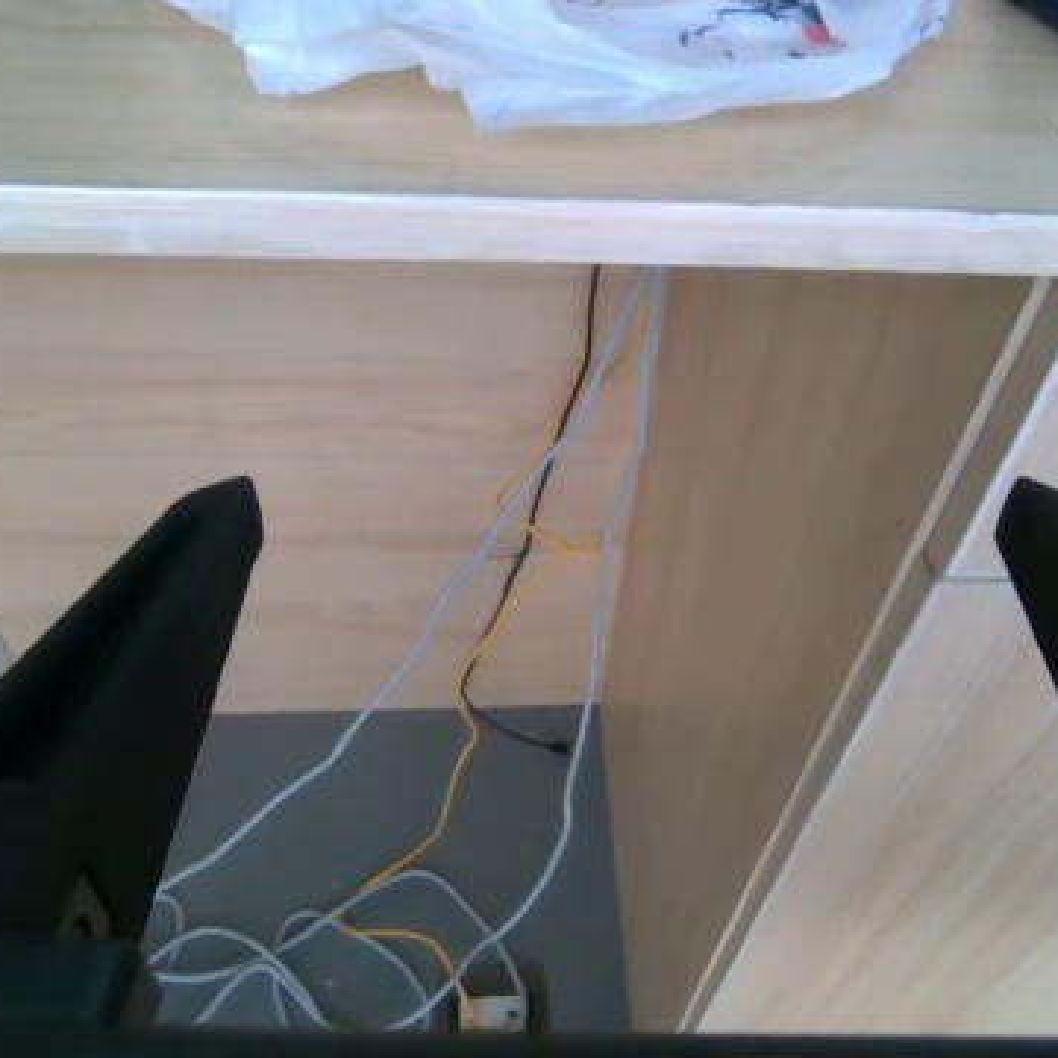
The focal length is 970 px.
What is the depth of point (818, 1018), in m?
0.740
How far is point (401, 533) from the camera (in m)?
1.014
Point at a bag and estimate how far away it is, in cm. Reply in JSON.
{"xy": [551, 60], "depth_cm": 24.3}
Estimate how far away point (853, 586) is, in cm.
44.4
